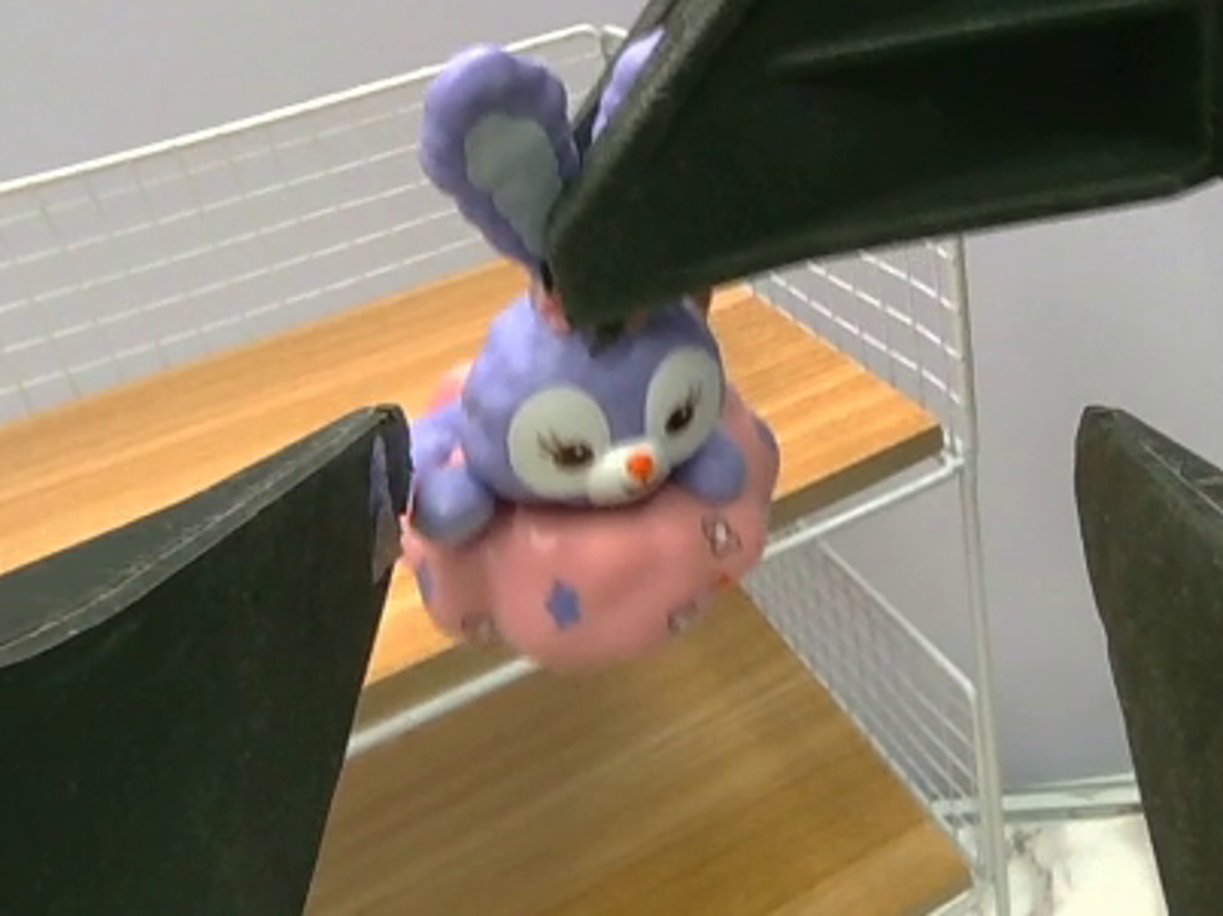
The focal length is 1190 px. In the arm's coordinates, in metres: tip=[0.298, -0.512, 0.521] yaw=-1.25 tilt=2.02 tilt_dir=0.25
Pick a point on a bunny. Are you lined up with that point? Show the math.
Bunny: at (584, 474)
Where the gripper would land if lowered vertically: (737, 437)
Gap right in the image ≈ -0.019 m
Gap up in the image ≈ -0.002 m
Image right, in the arm's axes = (cos(yaw), sin(yaw)) = (cos(-1.25), sin(-1.25)) = (0.315, -0.949)
Image up, in the arm's axes = (-sin(yaw), cos(yaw)) = (0.949, 0.315)
Move = gap right * image right + gap up * image up = -0.019 * (0.315, -0.949) + (-0.002) * (0.949, 0.315) = (-0.008, 0.017) m
New position = tip + move = (0.298, -0.512) + (-0.008, 0.017) = (0.290, -0.495) m
Distance to move = sqrt((-0.008)^2 + 0.017^2) = 0.019 m
Lined up (within 0.02 m)? 0.019 < 0.02, so yes
